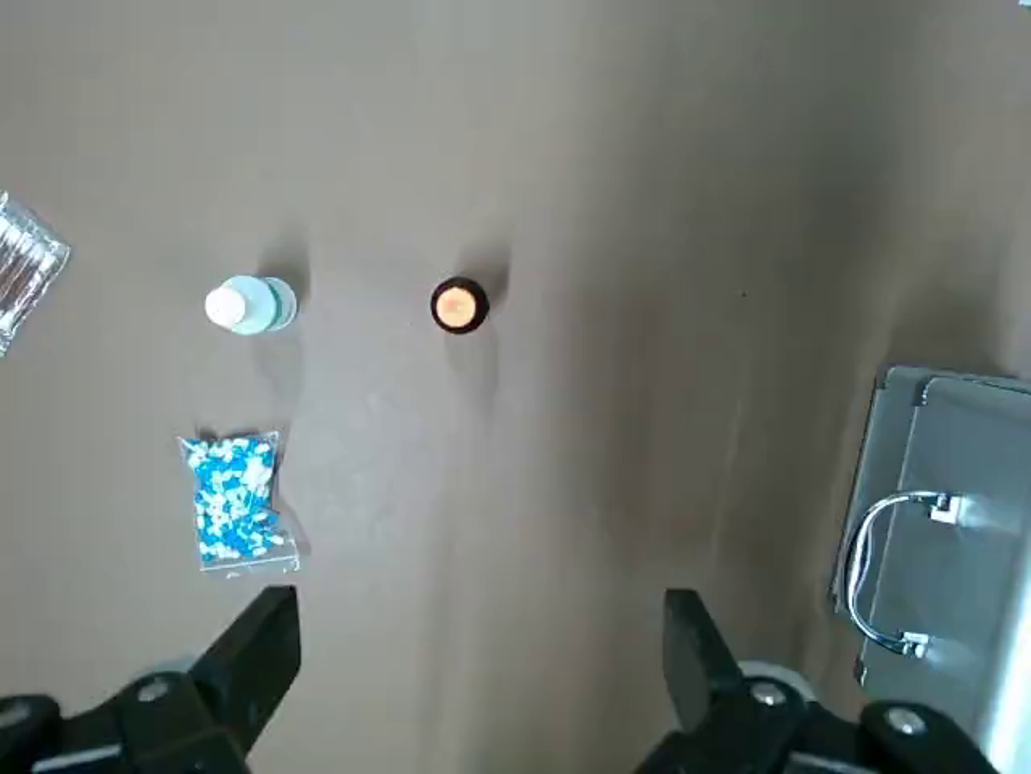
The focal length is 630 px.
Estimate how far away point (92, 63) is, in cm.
51.3
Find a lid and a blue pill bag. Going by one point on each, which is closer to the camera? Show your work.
Lid: at (223, 305), depth ≈ 45.3 cm
Blue pill bag: at (245, 539), depth ≈ 57.9 cm
Comparison: 45.3 < 57.9
Closer to the camera: lid
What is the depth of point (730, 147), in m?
0.540
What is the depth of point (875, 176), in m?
0.548
